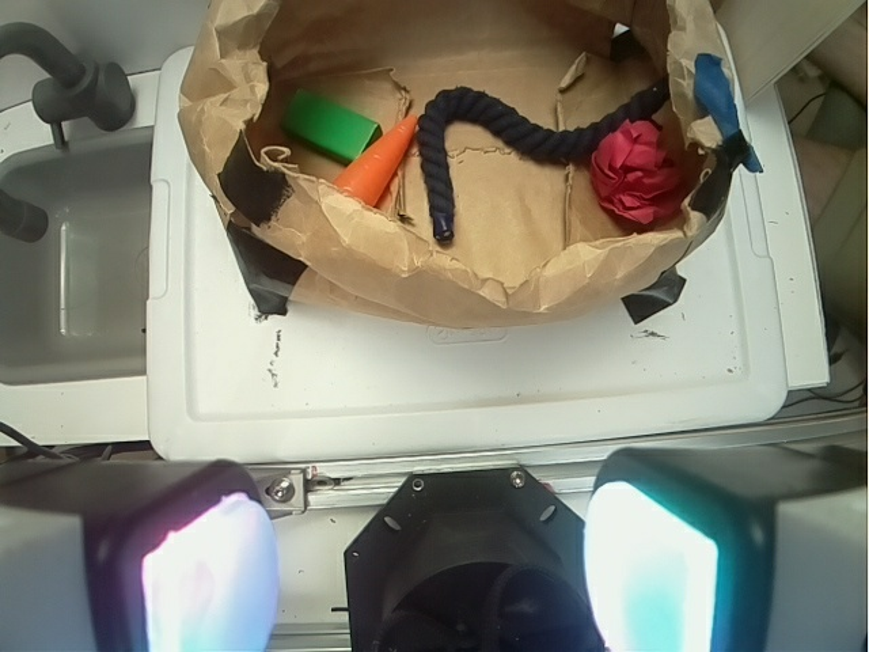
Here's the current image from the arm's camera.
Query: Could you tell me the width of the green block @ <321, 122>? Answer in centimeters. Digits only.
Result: 3.2
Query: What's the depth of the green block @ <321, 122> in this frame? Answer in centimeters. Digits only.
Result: 28.2
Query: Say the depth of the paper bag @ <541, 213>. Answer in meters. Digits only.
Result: 0.281
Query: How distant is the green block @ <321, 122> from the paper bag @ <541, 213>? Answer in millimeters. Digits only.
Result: 151
